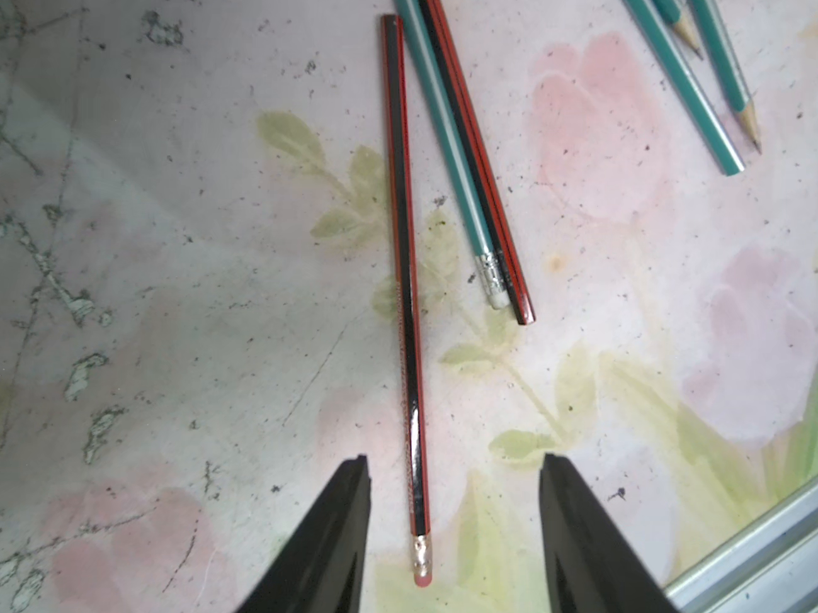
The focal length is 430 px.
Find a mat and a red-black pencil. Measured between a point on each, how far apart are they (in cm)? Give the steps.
Mat: at (121, 270), depth ≈ 14.3 cm
Red-black pencil: at (405, 270), depth ≈ 15.1 cm
Difference in the image plane ≈ 9.4 cm
Depth difference = 15.1 − 14.3 = 0.8 cm
Total distance = √(difference in the image plane² + depth difference²) = √(9.4² + 0.8²) = 9.4 cm
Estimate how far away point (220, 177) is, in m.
0.144
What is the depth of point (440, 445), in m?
0.160
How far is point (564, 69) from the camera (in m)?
0.156
